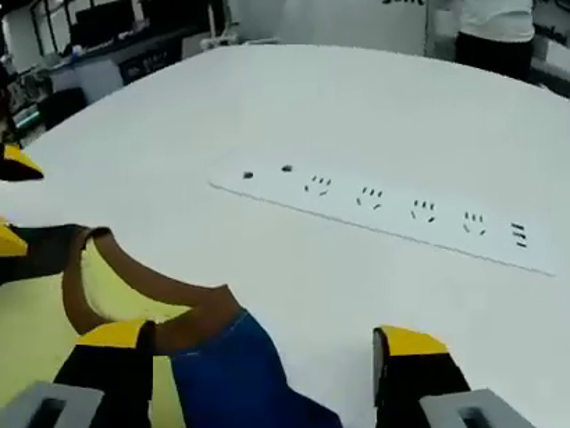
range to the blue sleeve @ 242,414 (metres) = 0.108
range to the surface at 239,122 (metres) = 0.337
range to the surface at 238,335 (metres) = 0.138
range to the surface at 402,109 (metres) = 0.344
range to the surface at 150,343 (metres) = 0.095
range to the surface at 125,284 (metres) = 0.163
